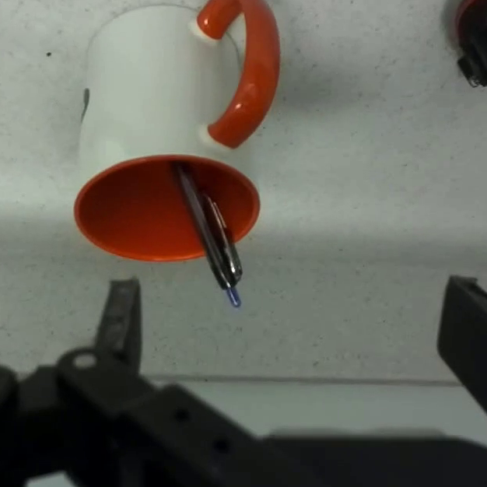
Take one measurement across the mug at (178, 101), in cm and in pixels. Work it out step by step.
Physical size ≈ 12.3 cm
Endpoints: (163, 261), (188, 8)
Apparent size = √((188 - 163)² + (261 - 8)²) = 254 px
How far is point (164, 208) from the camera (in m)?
0.30
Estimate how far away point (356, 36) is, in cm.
29.5
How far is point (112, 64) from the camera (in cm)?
26.2
